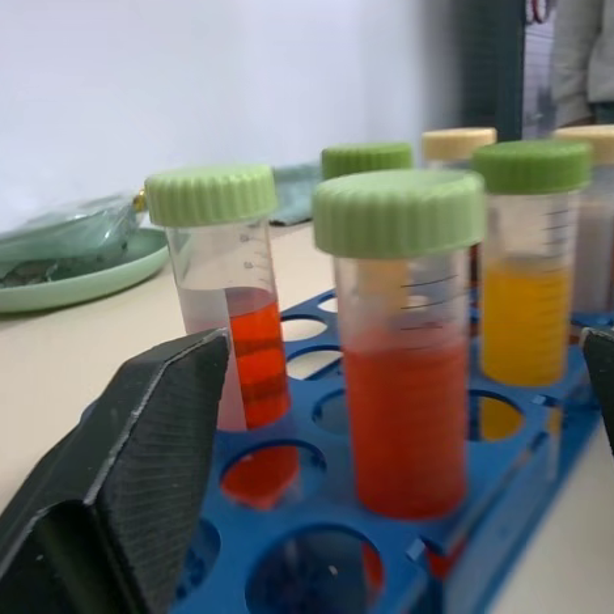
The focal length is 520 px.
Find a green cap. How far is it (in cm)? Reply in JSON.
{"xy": [403, 214], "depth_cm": 10.0}
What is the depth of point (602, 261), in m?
0.217
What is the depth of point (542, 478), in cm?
16.8
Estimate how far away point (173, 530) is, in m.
0.070
